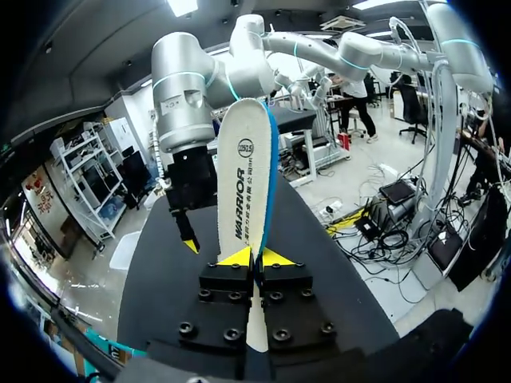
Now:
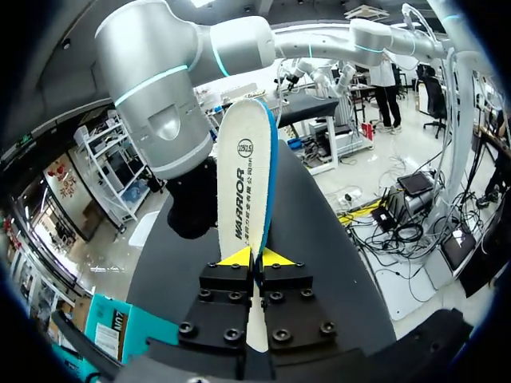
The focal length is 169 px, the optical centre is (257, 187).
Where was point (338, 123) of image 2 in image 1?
[315, 135]
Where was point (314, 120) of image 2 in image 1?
[291, 133]
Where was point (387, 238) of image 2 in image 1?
[373, 247]
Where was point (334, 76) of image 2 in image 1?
[310, 88]
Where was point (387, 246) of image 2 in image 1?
[374, 255]
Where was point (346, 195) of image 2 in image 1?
[327, 207]
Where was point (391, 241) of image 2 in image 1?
[377, 249]
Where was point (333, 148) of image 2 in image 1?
[311, 161]
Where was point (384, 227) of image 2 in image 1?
[369, 237]
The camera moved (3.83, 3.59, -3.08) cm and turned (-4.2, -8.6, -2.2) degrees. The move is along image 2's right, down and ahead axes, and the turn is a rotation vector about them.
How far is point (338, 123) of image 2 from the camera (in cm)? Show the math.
Match in image 1: (315, 135)
Lens distortion: too large to triangulate
Estimated depth: about 178.1 cm
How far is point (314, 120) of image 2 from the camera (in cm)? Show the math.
Match in image 1: (291, 133)
Lens distortion: too large to triangulate
Estimated depth: about 219.7 cm
